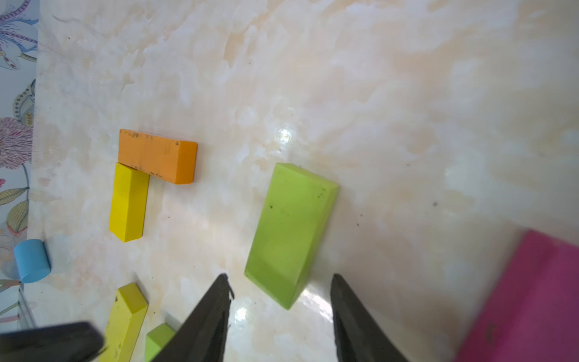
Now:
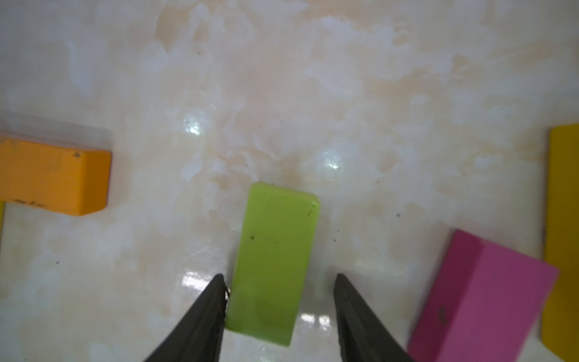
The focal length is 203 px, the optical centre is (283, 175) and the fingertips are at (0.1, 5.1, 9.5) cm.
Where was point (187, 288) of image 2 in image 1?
[235, 247]
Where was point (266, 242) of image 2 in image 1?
[281, 213]
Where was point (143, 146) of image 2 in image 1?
[214, 138]
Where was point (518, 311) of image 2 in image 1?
out of view
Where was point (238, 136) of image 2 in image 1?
[275, 125]
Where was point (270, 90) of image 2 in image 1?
[301, 83]
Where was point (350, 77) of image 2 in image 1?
[376, 58]
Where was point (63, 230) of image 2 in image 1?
[172, 196]
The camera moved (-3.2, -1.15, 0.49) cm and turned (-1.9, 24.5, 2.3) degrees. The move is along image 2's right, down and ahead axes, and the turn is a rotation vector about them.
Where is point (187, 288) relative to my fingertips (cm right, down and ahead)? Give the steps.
In image 1: (235, 247)
Lens distortion: small
Without the rotation = (235, 247) rotated by (1.9, -24.5, -2.3) degrees = (131, 259)
Disparity in x = 131 - 187 = -56 px
Pixels from centre = 131 - 283 = -152 px
Depth = (focal length × move right - pixels from centre × move ahead) / disparity = (203 × (-3.2) - (-152) × 0.49) / (-56) = (-649.6 - (-74.48)) / (-56) = -575.12 / (-56) = 10.3 cm
Right of the camera ≈ -4.9 cm
Down from the camera ≈ 5.4 cm
From the fingertips = (right, down, depth) - fingertips = (-4.9, 5.4, 10.3) - (0.1, 5.1, 9.5) = (-5.0, 0.3, 0.8) cm
Between the fingers? maybe
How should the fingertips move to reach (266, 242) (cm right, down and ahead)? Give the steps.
In image 1: (281, 213)
Lens distortion: small
Without the rotation = (281, 213) rotated by (1.9, -24.5, -2.3) degrees = (190, 211)
Disparity in x = 190 - 266 = -76 px
Pixels from centre = 190 - 283 = -93 px
Depth = (focal length × move right - pixels from centre × move ahead) / disparity = (203 × (-3.2) - (-93) × 0.49) / (-76) = (-649.6 - (-45.57)) / (-76) = -604.03 / (-76) = 7.9 cm
Right of the camera ≈ -0.7 cm
Down from the camera ≈ 2.4 cm
From the fingertips = (right, down, depth) - fingertips = (-0.7, 2.4, 7.9) - (0.1, 5.1, 9.5) = (-0.8, -2.7, -1.6) cm
Between the fingers? no
